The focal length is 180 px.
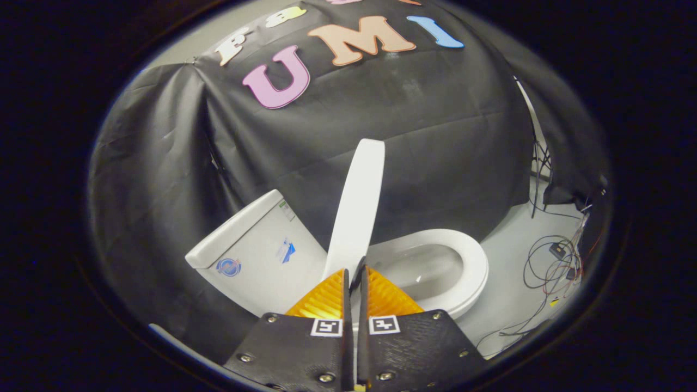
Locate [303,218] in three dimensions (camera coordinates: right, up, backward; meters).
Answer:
(-0.238, -0.085, -0.820)

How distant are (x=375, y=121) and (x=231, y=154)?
0.62 metres

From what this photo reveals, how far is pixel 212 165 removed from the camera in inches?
22.75

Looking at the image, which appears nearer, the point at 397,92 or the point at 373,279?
the point at 373,279

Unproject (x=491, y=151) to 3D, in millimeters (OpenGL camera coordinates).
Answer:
(607, 259, -581)

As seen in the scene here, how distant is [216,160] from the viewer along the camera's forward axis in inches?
23.44

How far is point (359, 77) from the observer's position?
0.52 meters

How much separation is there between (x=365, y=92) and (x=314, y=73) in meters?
0.23

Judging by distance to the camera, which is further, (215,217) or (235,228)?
(215,217)

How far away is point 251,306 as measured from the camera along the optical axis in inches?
11.08

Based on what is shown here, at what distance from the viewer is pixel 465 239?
1.276 ft

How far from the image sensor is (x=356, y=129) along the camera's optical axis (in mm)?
614

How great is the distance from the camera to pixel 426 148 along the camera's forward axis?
61.8 centimetres

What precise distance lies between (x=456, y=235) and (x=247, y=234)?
51.9 cm

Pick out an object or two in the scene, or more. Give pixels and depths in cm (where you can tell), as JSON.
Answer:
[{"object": "black cloth wall", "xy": [435, 141], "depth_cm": 60.1}, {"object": "toilet lid", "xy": [356, 201]}, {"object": "oval seat ring", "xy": [474, 267]}]

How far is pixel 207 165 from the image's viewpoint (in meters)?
0.55

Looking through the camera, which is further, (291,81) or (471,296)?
(291,81)

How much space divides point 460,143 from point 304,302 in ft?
2.50
